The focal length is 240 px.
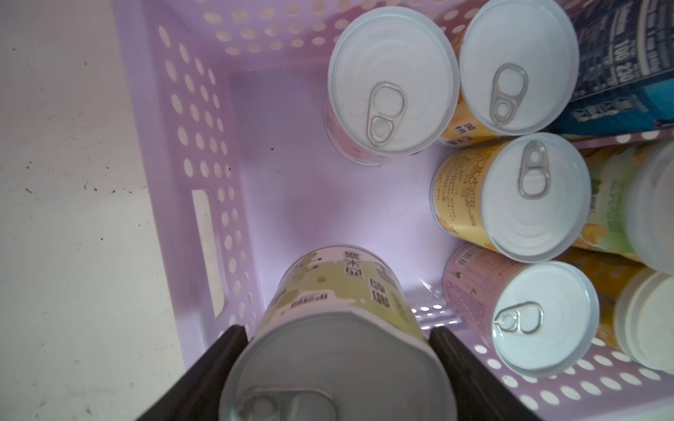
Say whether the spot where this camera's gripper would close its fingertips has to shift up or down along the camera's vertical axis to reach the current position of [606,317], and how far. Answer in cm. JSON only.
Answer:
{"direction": "down", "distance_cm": 2.0}

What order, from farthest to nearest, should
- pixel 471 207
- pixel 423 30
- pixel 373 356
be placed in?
1. pixel 471 207
2. pixel 423 30
3. pixel 373 356

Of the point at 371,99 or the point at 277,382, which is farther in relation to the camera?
the point at 371,99

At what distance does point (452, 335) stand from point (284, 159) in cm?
15.6

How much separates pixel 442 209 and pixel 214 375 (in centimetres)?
17.6

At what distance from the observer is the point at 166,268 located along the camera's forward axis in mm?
110

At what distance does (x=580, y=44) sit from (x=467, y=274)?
0.505ft

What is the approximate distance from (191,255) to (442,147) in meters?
0.20

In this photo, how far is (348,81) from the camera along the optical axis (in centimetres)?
13.1

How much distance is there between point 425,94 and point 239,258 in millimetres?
155

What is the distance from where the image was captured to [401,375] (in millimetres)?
75

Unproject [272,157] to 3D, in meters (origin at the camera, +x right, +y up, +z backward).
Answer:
(-0.052, 0.037, -0.189)

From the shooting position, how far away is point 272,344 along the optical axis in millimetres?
75

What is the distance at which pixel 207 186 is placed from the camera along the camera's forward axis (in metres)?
0.14

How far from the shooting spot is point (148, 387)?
0.650 ft

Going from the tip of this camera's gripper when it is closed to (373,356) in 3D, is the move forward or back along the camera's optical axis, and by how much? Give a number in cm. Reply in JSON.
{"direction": "back", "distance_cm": 2.1}

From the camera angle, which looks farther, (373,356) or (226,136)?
(226,136)

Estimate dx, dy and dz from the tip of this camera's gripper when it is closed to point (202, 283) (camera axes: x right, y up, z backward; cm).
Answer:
(-6.8, 1.4, -2.3)

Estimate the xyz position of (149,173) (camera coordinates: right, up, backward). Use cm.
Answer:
(-8.5, 1.4, -10.6)

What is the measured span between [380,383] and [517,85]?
0.539ft

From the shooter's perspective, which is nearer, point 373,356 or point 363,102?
point 373,356

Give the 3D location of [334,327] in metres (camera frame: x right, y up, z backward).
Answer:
(-0.001, -0.036, -0.074)

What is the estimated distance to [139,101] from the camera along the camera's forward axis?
0.10 m

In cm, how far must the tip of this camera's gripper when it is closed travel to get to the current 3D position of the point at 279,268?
11.3

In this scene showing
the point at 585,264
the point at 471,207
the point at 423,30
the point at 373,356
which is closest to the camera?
the point at 373,356

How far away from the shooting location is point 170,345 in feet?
0.65

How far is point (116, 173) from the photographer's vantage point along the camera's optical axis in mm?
182
